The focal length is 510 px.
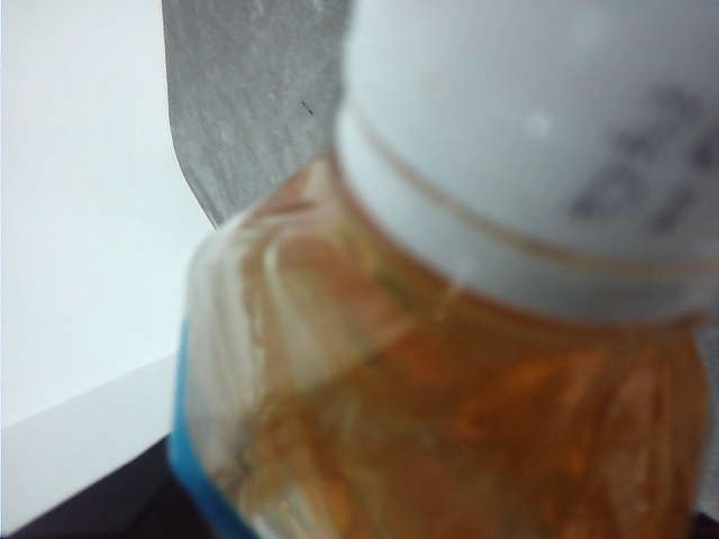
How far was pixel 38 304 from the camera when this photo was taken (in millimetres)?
748

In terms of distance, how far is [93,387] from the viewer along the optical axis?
0.91 metres

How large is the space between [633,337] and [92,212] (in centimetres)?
70.3

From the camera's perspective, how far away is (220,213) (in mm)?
667

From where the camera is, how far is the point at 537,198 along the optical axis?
0.690 ft

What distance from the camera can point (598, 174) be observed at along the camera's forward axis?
19.9 centimetres

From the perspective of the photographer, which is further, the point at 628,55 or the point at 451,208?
the point at 451,208

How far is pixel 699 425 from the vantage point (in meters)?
0.19

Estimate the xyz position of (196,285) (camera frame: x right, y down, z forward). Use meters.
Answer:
(-0.061, 0.005, 0.181)

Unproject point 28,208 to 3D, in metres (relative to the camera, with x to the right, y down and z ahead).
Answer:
(-0.418, -0.077, 0.631)

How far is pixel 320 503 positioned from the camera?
0.256ft

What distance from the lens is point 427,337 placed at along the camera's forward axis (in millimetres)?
181

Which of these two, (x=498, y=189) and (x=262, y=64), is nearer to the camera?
(x=498, y=189)

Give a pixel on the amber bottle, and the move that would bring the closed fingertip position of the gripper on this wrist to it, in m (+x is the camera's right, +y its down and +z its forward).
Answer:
(449, 393), offset (0.022, 0.005, 0.022)

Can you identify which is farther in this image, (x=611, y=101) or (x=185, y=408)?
(x=611, y=101)

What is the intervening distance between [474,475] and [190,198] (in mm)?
763

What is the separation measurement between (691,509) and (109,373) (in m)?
0.93

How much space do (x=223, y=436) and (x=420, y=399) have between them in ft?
0.17
